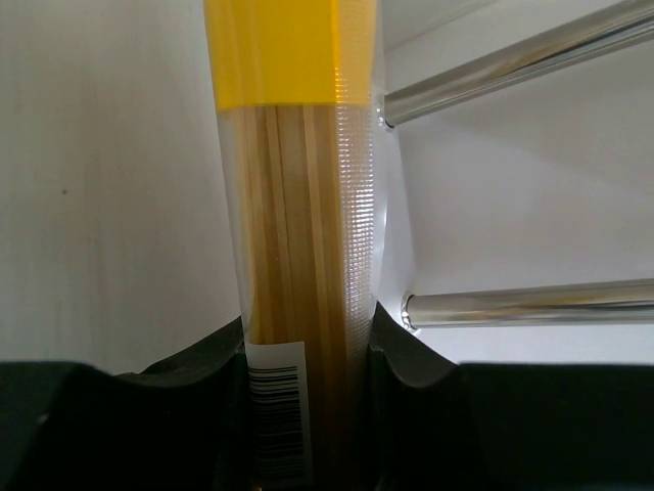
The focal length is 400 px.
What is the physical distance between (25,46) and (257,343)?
0.12 m

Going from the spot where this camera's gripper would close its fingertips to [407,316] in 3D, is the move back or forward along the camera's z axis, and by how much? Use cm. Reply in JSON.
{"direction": "forward", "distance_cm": 15.1}

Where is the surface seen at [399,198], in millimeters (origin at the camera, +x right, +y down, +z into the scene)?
(51, -35, 324)

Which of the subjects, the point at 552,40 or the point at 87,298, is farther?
the point at 552,40

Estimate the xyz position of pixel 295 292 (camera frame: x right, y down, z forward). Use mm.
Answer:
(-8, 10, 78)

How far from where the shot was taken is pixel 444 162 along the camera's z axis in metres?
0.33

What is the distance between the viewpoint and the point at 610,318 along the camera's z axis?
237 mm

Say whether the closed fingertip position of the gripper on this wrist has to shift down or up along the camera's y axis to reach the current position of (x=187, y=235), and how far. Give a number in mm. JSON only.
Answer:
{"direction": "up", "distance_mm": 22}

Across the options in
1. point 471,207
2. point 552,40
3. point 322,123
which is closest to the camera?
point 322,123

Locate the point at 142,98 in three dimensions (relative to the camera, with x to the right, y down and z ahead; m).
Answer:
(-0.074, -0.055, 0.151)

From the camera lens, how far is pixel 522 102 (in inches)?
11.71

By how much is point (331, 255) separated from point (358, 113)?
0.093 feet

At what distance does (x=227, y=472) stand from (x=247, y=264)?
3.9 cm

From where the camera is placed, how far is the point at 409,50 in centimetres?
33.7

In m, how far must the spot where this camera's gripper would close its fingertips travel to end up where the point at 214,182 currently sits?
0.07

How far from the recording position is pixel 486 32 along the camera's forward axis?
12.09 inches

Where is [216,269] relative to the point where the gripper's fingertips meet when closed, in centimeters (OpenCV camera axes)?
(-4.4, -0.8, 1.9)

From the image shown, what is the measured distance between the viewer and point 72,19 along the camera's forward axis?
136 mm

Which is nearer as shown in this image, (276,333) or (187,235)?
(276,333)

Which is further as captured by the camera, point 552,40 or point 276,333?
point 552,40

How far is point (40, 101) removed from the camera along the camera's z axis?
0.12 metres

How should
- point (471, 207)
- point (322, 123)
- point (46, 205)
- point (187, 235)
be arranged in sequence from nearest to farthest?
point (322, 123), point (46, 205), point (187, 235), point (471, 207)

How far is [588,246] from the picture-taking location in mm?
280

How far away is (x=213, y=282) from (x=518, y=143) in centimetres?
24.9

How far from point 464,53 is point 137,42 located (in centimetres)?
25.4

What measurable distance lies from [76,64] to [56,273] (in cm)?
7.1

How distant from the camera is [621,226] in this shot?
0.880 feet
